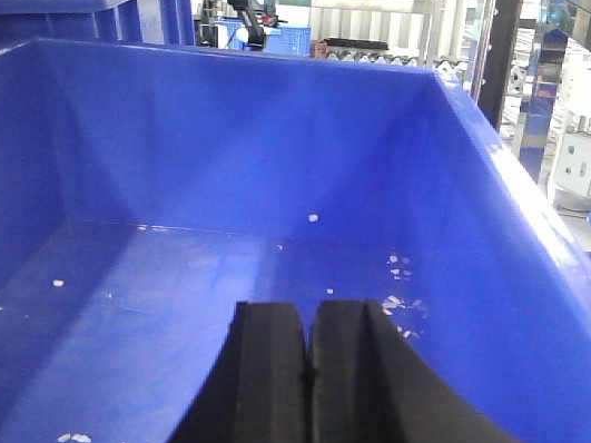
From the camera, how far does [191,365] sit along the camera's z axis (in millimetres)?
381

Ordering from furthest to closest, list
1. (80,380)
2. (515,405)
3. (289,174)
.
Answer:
(289,174) → (80,380) → (515,405)

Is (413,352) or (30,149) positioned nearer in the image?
(413,352)

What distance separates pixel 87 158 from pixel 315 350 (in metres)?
0.458

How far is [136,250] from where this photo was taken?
0.495 meters

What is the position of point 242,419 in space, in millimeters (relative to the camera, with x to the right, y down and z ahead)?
(-7, 27, 79)

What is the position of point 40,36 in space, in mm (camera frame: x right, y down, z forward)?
(-214, -156, 465)

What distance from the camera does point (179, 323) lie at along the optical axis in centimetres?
41.7

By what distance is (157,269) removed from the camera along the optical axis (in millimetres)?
473

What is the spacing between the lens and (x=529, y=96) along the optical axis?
2.647 ft

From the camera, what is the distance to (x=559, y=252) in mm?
207

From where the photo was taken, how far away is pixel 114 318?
41.7 centimetres

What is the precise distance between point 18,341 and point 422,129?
340 millimetres

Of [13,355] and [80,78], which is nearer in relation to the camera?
[13,355]

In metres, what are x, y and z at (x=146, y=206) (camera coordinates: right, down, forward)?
(-0.139, -0.014, 0.522)

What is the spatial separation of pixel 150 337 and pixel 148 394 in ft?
0.173

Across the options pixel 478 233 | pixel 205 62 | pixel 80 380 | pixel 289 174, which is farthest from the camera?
pixel 289 174

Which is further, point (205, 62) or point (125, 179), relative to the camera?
point (125, 179)

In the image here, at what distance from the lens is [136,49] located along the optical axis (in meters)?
0.457

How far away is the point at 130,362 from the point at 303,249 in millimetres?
188

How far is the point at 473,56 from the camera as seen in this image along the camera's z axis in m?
0.811

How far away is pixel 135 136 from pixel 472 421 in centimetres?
45.8

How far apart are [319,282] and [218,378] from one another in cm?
38.3
